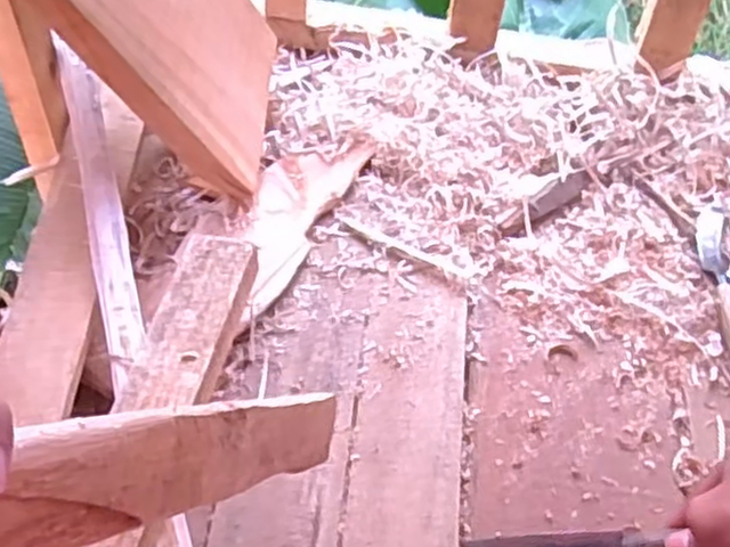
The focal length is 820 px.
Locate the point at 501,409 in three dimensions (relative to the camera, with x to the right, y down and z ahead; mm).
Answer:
(110, 110, 651)

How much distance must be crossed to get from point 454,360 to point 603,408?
5.04 inches

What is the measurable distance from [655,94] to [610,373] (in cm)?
32.3

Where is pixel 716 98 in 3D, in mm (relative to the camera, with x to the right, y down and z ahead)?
(373, -186, 851)

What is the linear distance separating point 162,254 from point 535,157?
36.7 centimetres

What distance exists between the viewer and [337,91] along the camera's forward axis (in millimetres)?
831

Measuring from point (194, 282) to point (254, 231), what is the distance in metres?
0.124

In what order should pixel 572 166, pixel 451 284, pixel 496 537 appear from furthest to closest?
1. pixel 572 166
2. pixel 451 284
3. pixel 496 537

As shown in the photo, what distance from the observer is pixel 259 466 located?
428mm

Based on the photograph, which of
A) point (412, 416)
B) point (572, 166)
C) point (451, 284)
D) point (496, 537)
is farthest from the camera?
point (572, 166)

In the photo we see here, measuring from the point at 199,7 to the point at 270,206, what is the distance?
0.595 ft

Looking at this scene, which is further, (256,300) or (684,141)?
(684,141)

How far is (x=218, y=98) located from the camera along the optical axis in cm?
70.8

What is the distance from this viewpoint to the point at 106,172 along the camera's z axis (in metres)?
0.654

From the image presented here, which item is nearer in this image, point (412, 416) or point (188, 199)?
point (412, 416)

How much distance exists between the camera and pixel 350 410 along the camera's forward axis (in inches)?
25.43

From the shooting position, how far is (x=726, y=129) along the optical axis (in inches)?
32.52

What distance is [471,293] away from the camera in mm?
717

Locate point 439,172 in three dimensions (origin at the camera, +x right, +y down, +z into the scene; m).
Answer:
(0.071, -0.096, 0.774)

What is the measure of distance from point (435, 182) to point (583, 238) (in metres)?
0.150

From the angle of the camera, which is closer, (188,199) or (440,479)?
(440,479)

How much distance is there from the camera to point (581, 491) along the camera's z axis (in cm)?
61.3

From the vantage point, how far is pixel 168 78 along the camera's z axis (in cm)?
63.9
